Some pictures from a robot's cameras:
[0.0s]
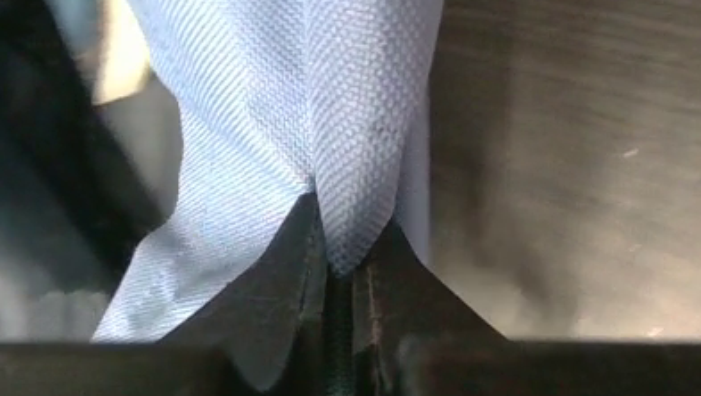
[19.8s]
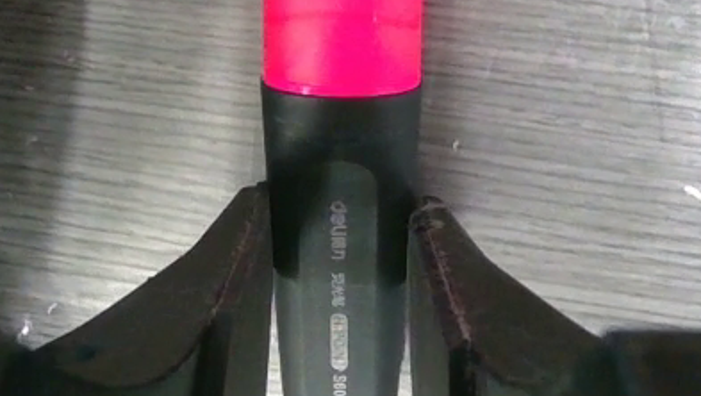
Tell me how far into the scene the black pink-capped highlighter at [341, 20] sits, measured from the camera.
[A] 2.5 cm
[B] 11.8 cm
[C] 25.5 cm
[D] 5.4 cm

[B] 11.8 cm

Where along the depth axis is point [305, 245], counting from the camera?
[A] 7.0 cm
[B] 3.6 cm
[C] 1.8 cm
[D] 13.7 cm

[D] 13.7 cm

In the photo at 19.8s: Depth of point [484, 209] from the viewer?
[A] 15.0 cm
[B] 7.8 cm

[A] 15.0 cm

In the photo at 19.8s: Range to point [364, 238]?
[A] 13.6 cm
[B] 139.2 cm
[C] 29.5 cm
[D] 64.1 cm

[A] 13.6 cm

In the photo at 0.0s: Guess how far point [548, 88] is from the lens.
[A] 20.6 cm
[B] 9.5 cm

[A] 20.6 cm

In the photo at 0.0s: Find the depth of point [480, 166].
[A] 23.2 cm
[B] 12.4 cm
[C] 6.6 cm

[A] 23.2 cm

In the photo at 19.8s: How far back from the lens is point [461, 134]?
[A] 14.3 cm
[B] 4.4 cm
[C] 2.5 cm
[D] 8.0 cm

[A] 14.3 cm

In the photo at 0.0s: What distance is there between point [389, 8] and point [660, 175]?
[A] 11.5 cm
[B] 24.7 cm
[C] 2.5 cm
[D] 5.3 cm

[A] 11.5 cm

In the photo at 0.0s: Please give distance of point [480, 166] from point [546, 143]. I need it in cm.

2.5 cm

